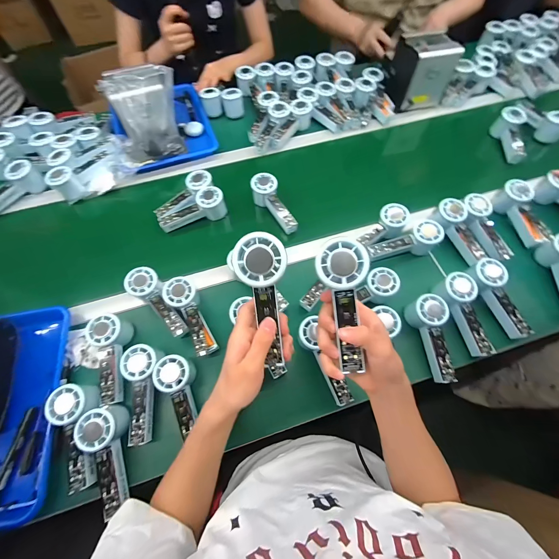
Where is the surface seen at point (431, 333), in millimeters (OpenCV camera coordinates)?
(271, 96, 481)

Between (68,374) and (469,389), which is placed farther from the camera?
(469,389)

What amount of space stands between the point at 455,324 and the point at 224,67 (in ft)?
3.120

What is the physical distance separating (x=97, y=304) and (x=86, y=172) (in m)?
0.346

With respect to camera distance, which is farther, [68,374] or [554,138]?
[554,138]

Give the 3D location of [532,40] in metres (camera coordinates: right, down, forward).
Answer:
(0.890, -0.842, 0.948)

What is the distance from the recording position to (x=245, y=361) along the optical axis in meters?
0.285

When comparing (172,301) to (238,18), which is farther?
(238,18)

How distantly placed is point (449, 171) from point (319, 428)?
43.74 inches

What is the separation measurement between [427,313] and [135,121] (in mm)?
758

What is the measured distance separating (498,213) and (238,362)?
0.717m

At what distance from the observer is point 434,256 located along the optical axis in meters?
0.598

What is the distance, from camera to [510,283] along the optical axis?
59.6 centimetres

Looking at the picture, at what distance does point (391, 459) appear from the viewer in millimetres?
372

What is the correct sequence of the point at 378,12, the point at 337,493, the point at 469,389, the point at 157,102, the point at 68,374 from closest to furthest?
the point at 337,493 → the point at 68,374 → the point at 157,102 → the point at 378,12 → the point at 469,389

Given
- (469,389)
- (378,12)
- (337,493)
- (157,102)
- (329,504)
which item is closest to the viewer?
(329,504)

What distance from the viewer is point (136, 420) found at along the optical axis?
42.7 centimetres

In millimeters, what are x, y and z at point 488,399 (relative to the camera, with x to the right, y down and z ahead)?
(782, 447, 1007)

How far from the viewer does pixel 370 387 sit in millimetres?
330

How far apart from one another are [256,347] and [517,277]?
2.040 ft

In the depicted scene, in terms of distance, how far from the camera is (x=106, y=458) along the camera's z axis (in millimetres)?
401

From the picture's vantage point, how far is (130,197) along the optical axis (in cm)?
73.1

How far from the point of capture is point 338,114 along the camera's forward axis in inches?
30.16
